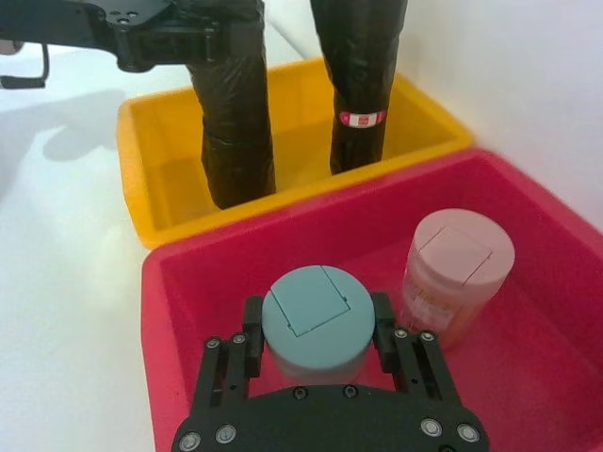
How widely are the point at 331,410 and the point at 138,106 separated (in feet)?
1.00

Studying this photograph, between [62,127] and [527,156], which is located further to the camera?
[62,127]

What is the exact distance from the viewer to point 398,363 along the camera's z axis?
0.470 ft

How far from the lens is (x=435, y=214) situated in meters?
0.20

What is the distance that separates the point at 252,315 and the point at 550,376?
18.7cm

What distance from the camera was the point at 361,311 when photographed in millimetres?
161

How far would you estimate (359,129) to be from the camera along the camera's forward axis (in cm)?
28.6

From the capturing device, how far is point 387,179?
24.4cm

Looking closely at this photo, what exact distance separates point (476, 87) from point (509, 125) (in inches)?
1.54

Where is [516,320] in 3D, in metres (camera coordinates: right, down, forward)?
(0.142, 0.063, 0.243)

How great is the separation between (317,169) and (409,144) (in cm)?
8.7

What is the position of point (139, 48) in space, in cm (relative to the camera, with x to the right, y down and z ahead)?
(-8.6, -9.4, 19.4)

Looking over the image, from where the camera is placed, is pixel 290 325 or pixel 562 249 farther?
pixel 562 249

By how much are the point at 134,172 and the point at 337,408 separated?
21.6cm

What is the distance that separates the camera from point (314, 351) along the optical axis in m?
0.15

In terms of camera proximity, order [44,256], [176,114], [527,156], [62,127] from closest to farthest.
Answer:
[527,156] < [44,256] < [176,114] < [62,127]

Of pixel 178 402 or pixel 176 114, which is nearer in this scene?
pixel 178 402

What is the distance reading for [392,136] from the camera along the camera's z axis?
1.124ft

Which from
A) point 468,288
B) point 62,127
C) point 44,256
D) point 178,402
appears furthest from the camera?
point 62,127

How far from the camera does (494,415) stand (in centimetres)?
20.7

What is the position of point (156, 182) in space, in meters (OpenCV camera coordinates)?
(-0.136, -0.041, 0.345)

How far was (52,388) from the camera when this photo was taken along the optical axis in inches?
9.23

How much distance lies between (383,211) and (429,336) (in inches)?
4.80
